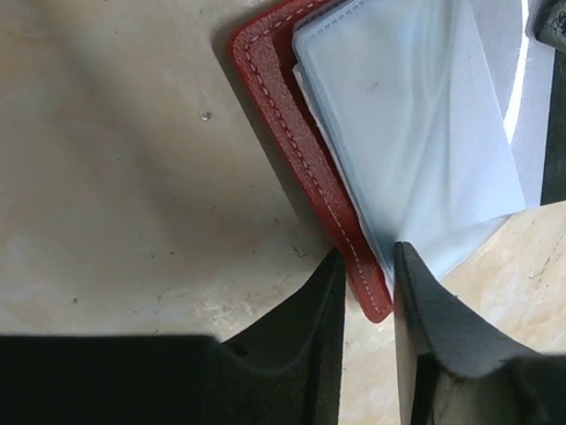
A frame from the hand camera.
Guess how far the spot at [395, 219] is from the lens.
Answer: 14.3 centimeters
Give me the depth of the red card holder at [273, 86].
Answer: 11.5 centimeters
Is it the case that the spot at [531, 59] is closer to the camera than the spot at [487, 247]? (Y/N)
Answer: Y
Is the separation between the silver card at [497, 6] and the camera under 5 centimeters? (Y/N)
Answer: N
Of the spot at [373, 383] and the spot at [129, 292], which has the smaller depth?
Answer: the spot at [129, 292]
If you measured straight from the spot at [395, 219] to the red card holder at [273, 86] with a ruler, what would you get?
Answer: 5.4 centimeters
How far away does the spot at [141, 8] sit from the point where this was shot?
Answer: 10.0 centimeters
